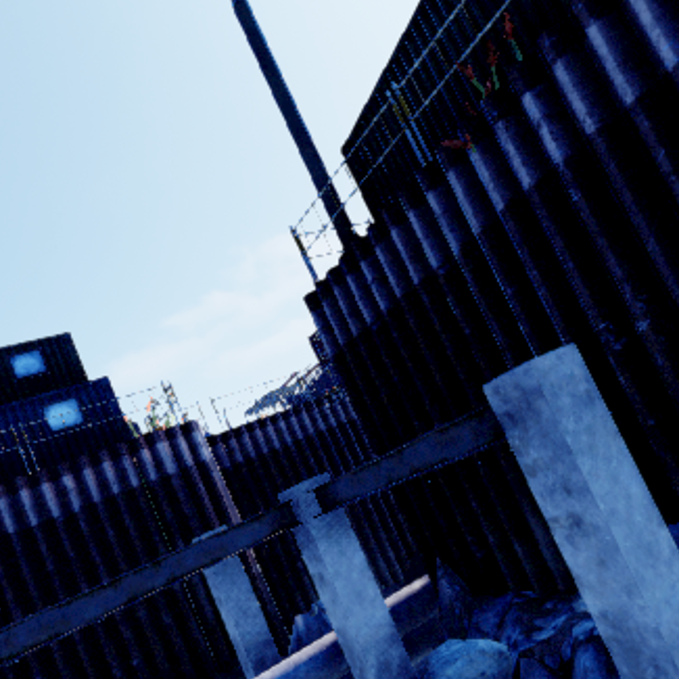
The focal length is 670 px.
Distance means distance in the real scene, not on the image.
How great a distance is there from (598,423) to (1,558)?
602 inches

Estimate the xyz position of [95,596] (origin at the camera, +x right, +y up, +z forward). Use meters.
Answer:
(-2.89, -3.08, 8.03)

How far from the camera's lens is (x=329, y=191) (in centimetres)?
1248

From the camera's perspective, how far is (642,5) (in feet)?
20.6

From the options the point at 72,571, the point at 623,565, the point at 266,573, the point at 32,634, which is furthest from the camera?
the point at 266,573

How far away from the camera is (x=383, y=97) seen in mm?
11868

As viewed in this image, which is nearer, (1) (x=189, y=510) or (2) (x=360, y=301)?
(2) (x=360, y=301)

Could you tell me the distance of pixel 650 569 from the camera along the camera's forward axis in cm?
496

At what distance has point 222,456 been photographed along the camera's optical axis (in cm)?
2330

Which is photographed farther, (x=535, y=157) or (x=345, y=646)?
(x=345, y=646)

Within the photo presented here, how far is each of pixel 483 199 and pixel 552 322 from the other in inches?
71.9

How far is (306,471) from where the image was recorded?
80.6 ft

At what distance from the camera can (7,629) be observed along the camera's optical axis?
24.7 feet

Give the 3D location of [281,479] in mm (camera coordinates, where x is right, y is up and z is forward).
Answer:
(-2026, -5085, 24026)

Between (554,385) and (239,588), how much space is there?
1006cm

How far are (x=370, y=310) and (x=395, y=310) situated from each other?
23.9 inches

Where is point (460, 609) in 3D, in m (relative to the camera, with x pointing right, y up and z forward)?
(1.96, -4.31, 10.33)

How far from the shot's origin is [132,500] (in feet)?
58.2

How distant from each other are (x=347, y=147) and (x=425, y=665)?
33.9ft

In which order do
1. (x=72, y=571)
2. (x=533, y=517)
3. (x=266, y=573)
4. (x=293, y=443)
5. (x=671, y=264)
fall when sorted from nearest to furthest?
1. (x=671, y=264)
2. (x=533, y=517)
3. (x=72, y=571)
4. (x=266, y=573)
5. (x=293, y=443)

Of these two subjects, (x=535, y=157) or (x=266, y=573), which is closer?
(x=535, y=157)

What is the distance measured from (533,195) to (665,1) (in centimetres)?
227

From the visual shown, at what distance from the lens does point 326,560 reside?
9.12 metres
